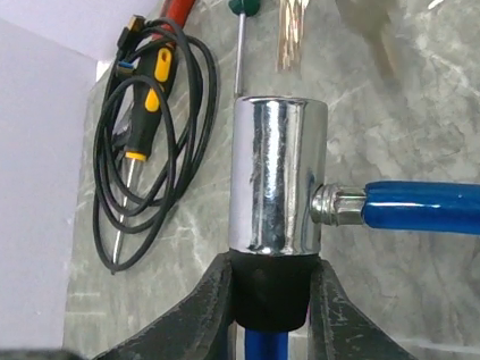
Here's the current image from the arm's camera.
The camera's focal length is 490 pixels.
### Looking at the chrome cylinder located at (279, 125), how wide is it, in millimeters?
About 23 mm.

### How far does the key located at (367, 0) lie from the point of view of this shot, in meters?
About 0.266 m.

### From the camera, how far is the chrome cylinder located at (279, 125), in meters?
About 0.120 m.

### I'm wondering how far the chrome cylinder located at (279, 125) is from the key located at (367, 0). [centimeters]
About 17.9 cm.

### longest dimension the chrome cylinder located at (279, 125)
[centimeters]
About 3.9 cm.

